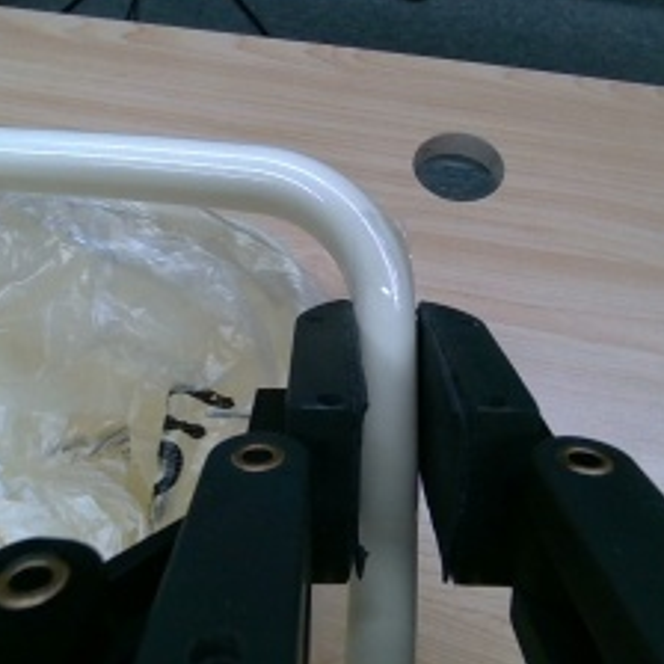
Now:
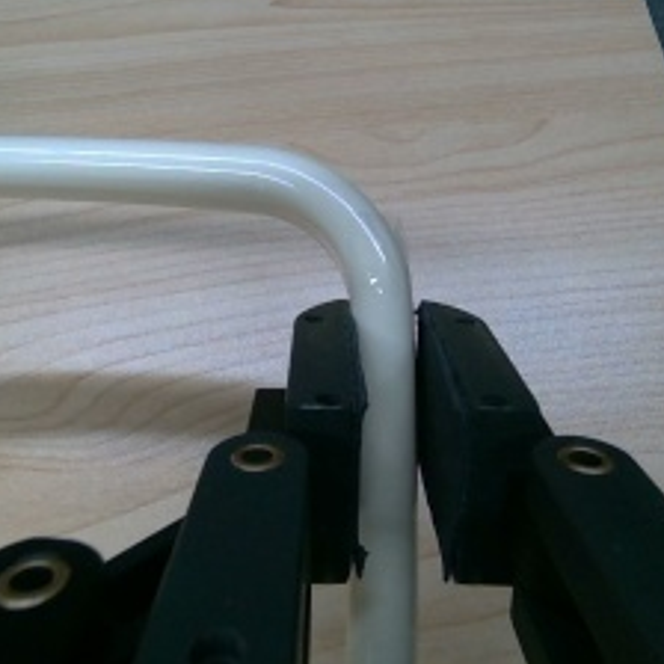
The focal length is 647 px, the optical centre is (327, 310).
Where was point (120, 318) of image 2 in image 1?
hidden
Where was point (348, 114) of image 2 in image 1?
out of view
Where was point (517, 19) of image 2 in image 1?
out of view
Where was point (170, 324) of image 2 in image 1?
out of view
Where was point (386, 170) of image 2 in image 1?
out of view
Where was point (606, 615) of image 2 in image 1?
on the gripper
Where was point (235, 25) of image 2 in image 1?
out of view
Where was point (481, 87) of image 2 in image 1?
out of view
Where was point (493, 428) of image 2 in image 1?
on the gripper
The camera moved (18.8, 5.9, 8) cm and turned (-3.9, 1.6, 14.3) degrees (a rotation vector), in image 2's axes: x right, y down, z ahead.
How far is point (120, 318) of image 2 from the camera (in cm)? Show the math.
Match in image 1: hidden, so can't triangulate
Estimated depth ≈ 17.8 cm
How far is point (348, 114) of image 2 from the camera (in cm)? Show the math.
Match in image 1: out of view, so can't triangulate
Estimated depth ≈ 20.0 cm
